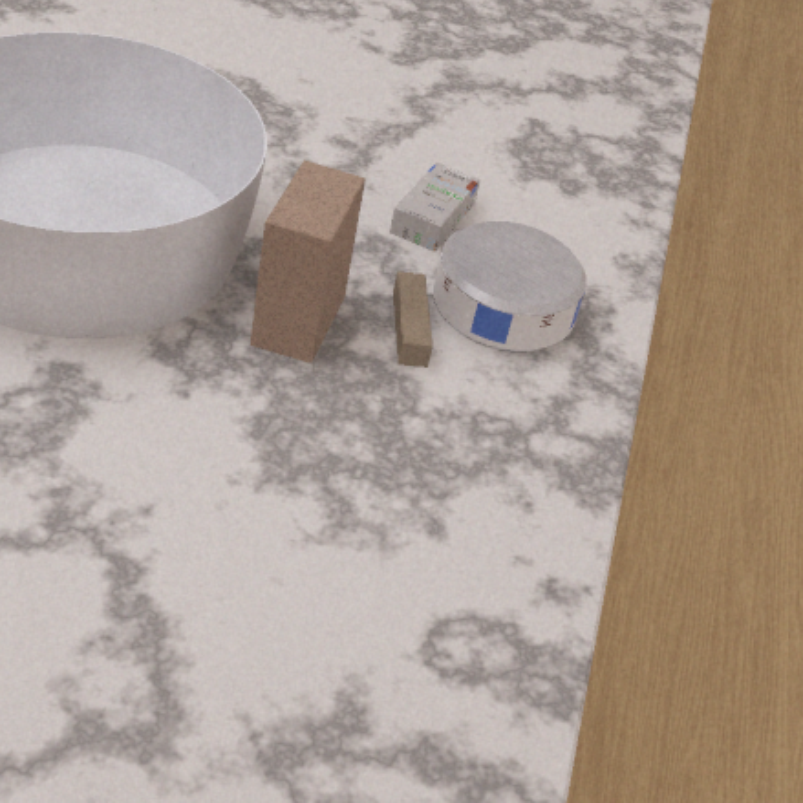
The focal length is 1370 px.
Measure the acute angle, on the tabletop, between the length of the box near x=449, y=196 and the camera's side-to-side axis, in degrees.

65°

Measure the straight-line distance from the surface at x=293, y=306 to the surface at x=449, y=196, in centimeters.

17.0 centimeters

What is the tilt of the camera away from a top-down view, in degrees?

48°

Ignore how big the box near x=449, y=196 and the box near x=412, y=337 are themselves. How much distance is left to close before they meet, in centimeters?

4.5 centimeters

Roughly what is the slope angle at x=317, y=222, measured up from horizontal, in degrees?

0°

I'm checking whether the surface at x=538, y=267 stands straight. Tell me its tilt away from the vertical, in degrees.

90°

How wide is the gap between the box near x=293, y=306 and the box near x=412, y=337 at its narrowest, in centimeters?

2.8 centimeters

